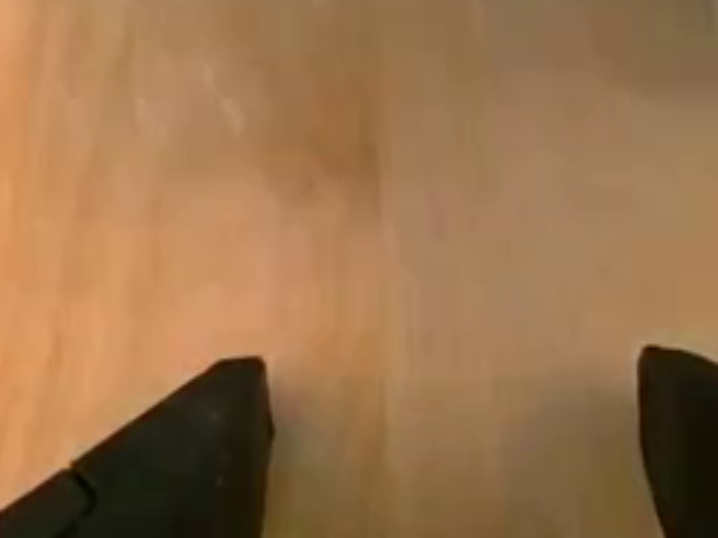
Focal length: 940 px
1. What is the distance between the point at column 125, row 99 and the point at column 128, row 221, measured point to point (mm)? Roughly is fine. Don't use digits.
seventeen millimetres
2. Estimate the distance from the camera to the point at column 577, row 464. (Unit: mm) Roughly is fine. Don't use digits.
one hundred seven millimetres
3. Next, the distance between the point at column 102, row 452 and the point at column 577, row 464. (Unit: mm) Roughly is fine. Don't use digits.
fifty-four millimetres
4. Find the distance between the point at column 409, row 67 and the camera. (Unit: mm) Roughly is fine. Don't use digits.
one hundred twenty-three millimetres
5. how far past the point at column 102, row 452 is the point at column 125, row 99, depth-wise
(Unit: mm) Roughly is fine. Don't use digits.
forty-one millimetres
